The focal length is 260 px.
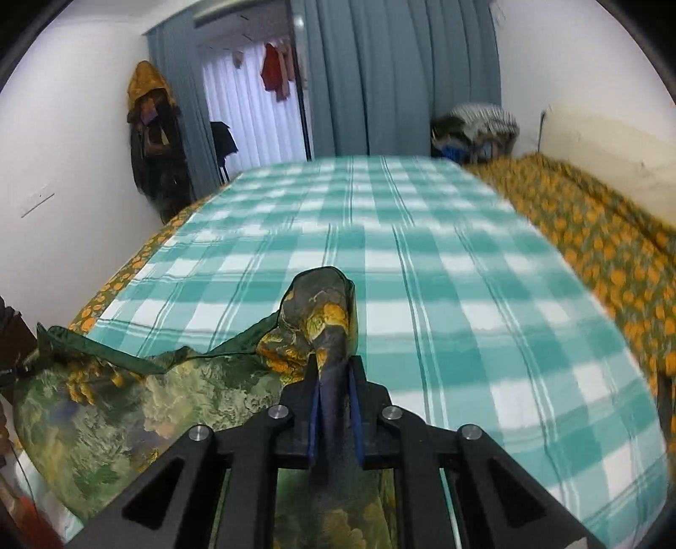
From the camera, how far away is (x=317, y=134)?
1932mm

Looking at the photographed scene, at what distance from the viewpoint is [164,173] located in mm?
1761

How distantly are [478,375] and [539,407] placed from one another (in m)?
0.114

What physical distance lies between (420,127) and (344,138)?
0.650 metres

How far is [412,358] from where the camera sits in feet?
1.168

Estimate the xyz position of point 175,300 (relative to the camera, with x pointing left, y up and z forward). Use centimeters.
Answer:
(35.4, -1.7, 50.9)

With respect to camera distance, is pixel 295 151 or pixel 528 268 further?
pixel 295 151

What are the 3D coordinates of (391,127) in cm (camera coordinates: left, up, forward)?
(-47.5, 132.8, 175.2)

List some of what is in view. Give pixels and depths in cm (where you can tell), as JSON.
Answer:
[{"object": "checked sheet", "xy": [423, 262], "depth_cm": 54.1}, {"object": "orange-flowered bedcover", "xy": [592, 237]}]

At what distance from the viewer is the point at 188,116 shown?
172.3cm

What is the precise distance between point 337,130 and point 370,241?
1.798 metres

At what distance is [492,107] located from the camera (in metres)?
1.428

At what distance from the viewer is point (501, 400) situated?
10.84 inches

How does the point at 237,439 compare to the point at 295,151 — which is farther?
the point at 295,151

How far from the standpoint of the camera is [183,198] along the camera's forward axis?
2.070m

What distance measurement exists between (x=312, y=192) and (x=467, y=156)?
1.600m

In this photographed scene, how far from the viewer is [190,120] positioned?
1766mm

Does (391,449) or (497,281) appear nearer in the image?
(391,449)
